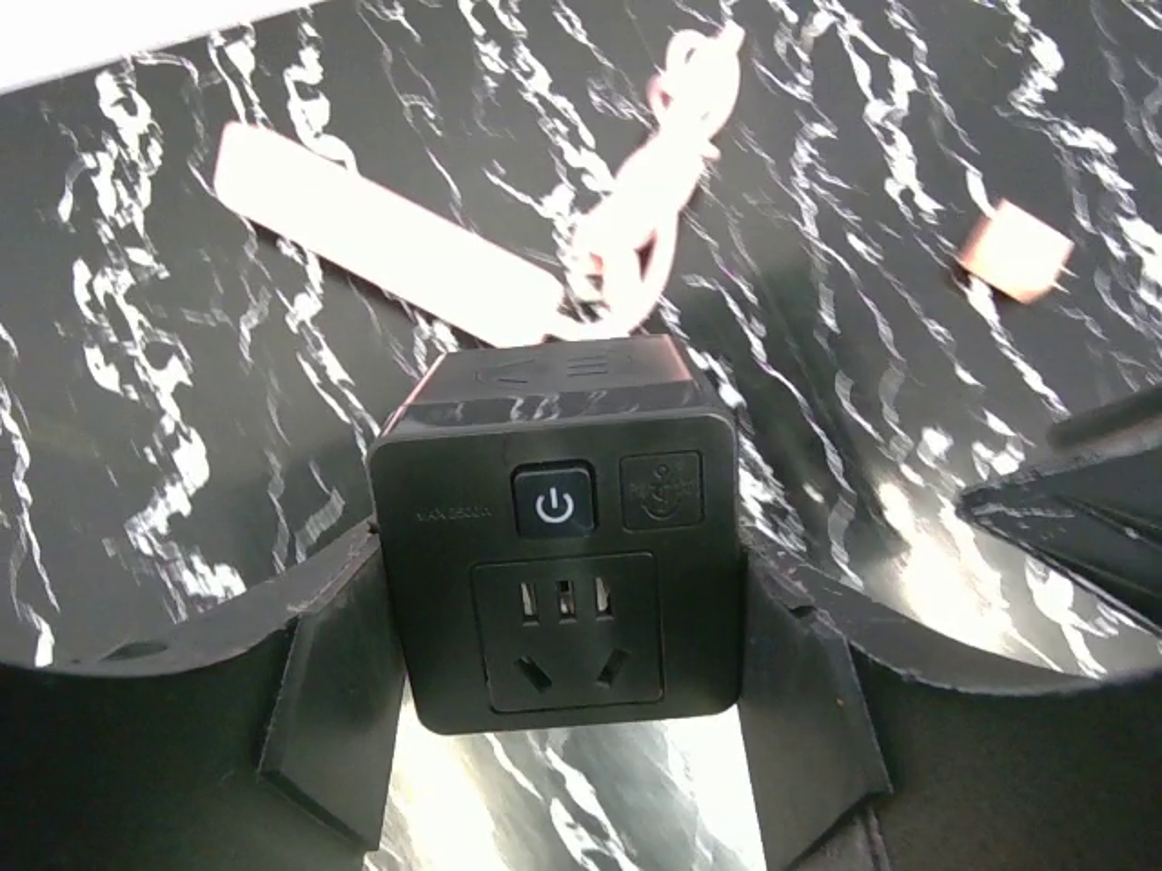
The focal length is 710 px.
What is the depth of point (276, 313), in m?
0.407
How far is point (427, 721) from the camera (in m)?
0.127
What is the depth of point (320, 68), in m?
0.442
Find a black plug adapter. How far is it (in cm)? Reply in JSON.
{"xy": [554, 481], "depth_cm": 11.2}
